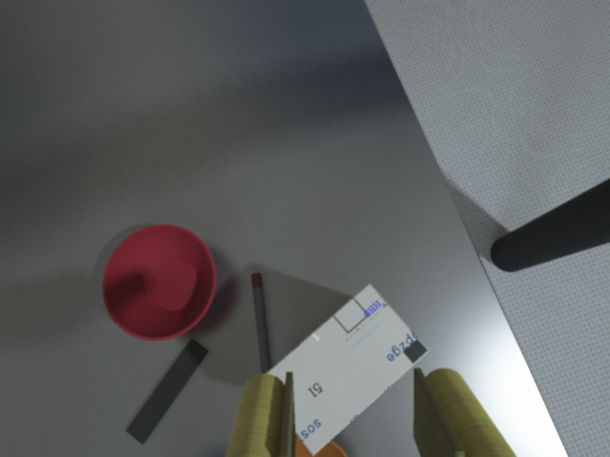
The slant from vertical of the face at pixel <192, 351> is 90°.
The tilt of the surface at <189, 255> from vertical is 37°.
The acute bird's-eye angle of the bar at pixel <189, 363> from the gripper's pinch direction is 54°.
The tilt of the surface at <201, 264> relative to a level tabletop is 55°.
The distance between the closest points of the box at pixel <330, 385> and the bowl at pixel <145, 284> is 0.072 m.
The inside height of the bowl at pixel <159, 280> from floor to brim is 0.037 m.
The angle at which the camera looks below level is 77°.
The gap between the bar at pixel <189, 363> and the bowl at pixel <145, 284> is 0.021 m.
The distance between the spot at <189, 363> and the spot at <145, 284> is 0.081 m.
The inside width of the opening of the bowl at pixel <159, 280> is 0.091 m.
